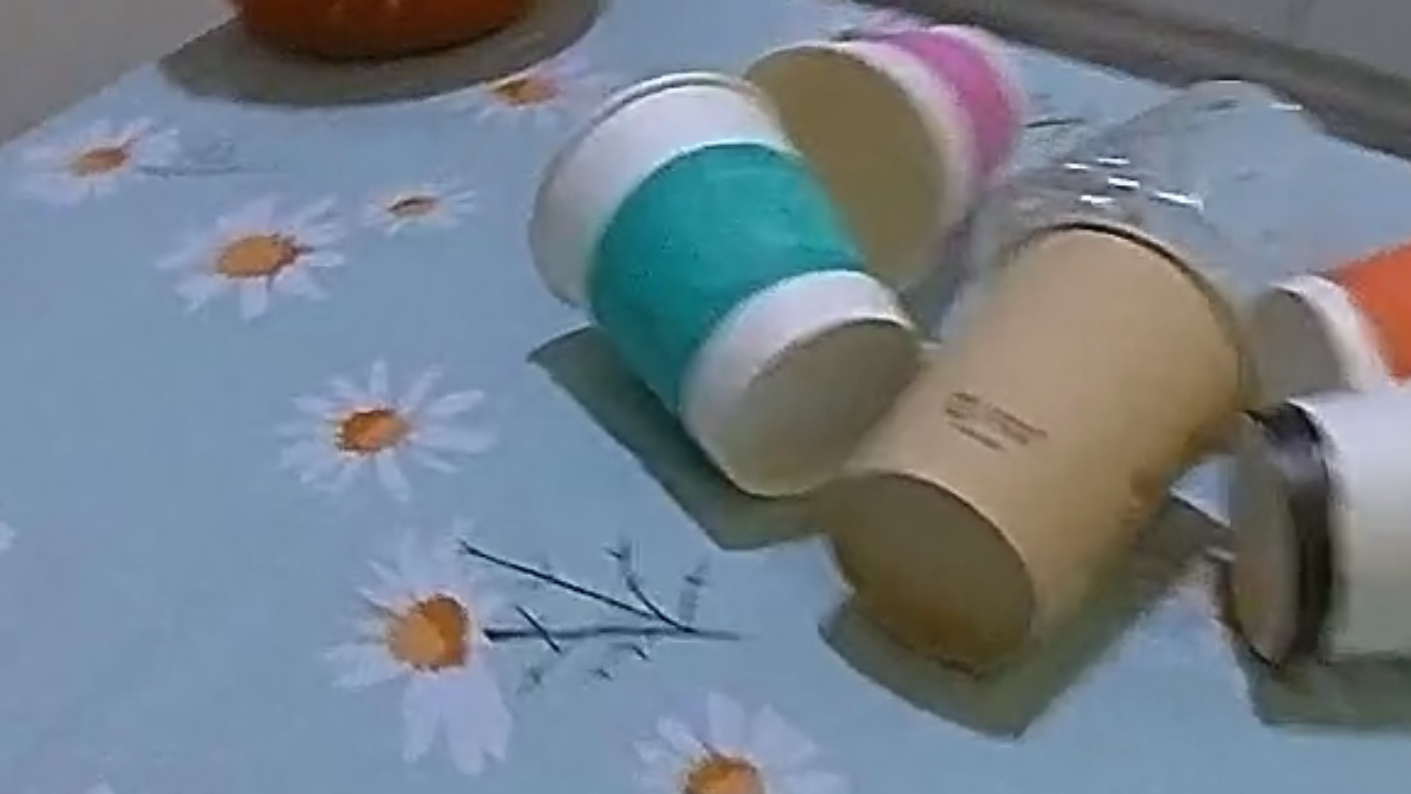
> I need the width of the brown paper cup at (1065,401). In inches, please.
approximately 2.2 in
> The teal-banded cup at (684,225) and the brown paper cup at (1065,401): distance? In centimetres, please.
approximately 10.1 cm
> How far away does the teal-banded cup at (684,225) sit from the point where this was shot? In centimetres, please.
approximately 34.0 cm
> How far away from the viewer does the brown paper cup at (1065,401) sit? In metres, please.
approximately 0.301 m
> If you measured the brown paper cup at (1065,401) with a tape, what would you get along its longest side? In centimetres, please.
approximately 10.4 cm
